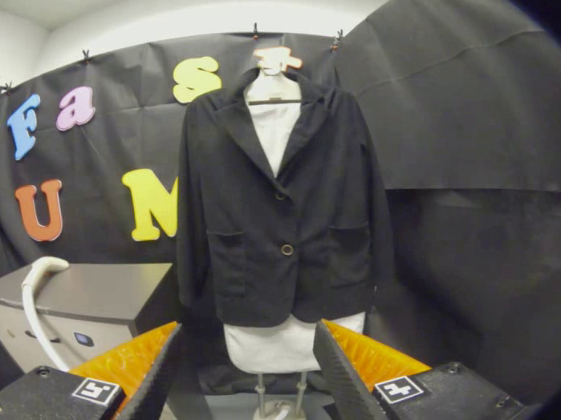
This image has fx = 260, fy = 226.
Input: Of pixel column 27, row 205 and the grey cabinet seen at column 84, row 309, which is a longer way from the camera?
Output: Pixel column 27, row 205
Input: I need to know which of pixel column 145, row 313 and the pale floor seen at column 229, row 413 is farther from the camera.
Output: The pale floor seen at column 229, row 413
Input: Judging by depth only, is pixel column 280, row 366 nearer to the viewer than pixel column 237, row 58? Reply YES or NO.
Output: YES
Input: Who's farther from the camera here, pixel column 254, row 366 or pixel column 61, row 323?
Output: Pixel column 254, row 366
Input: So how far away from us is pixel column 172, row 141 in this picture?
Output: 88.7 centimeters
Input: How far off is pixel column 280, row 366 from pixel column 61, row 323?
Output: 55.4 centimeters
